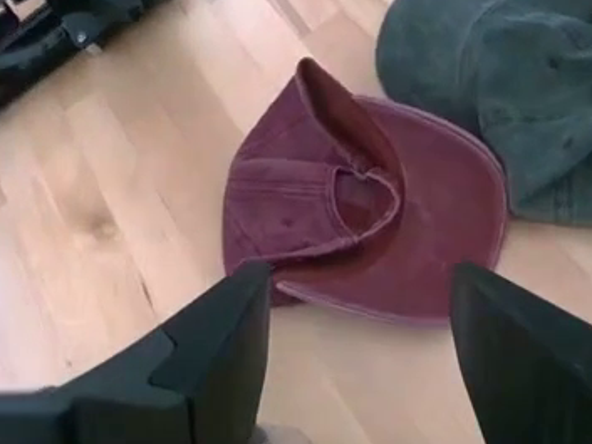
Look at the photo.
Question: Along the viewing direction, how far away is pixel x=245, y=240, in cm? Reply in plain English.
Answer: Relative to the camera, pixel x=245, y=240 sits at a depth of 43.9cm.

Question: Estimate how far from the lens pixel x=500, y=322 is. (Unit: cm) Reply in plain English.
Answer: From the viewpoint of this photo, pixel x=500, y=322 is 8.2cm away.

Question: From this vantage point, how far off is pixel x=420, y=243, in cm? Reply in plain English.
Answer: The camera is separated from pixel x=420, y=243 by 40.3cm.

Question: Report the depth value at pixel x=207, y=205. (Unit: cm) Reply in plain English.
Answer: The distance from the camera to pixel x=207, y=205 is 48.2cm.

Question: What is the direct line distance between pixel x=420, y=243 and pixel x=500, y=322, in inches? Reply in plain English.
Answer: Pixel x=420, y=243 and pixel x=500, y=322 are 12.8in apart.

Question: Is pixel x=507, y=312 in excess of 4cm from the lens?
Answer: Yep.

